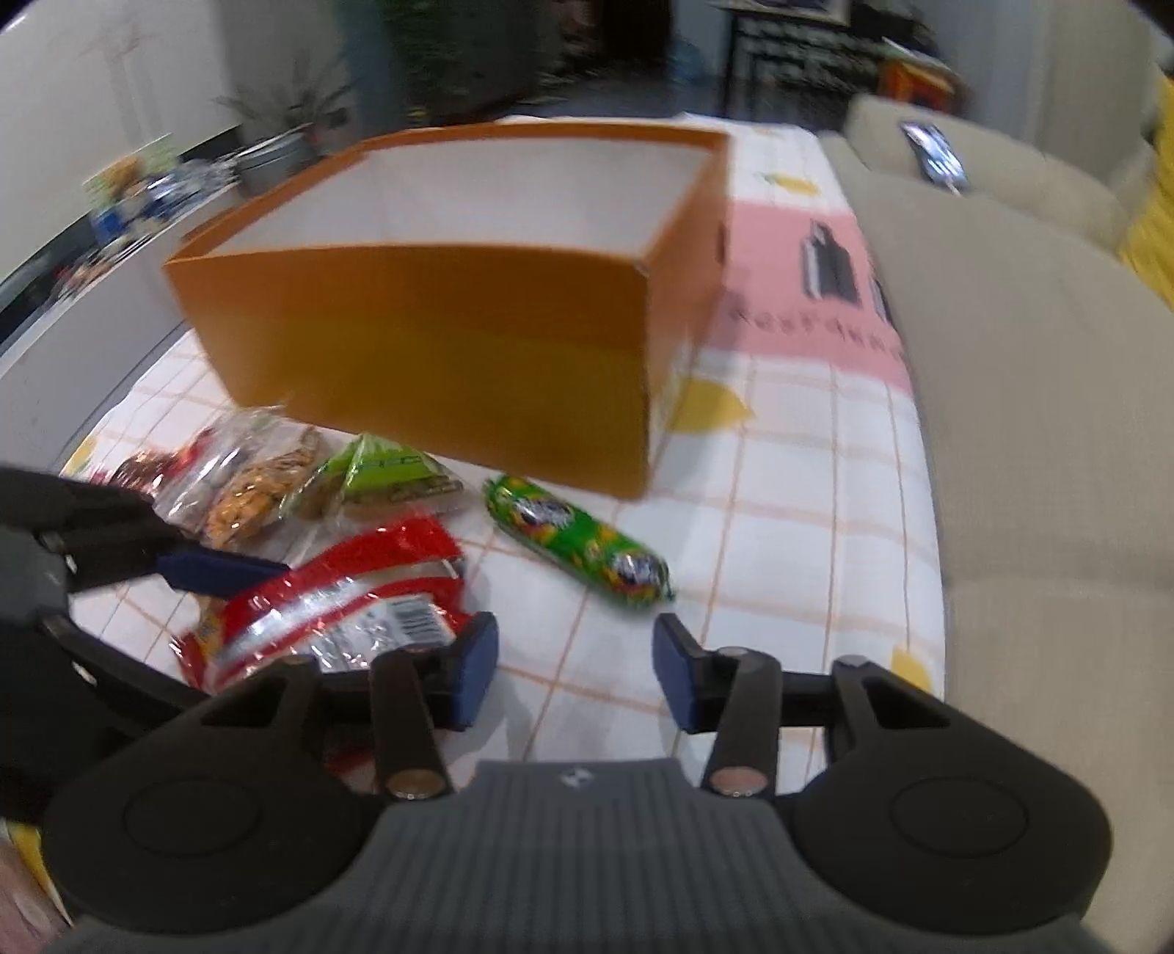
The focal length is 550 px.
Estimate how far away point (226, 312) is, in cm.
24.1
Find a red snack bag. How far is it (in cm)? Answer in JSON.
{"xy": [337, 610], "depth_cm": 16.2}
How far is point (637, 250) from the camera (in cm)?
36.2
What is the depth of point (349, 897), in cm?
3.6
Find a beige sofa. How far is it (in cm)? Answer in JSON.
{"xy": [1027, 365], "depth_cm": 30.3}
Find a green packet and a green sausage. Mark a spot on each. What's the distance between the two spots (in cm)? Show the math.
Green packet: at (389, 477), depth ≈ 20.9 cm
Green sausage: at (580, 542), depth ≈ 20.3 cm
Difference across the image ≈ 7.9 cm
Depth difference = 20.9 - 20.3 = 0.6 cm
Total distance = √(difference across the image² + depth difference²) = √(7.9² + 0.6²) = 7.9 cm
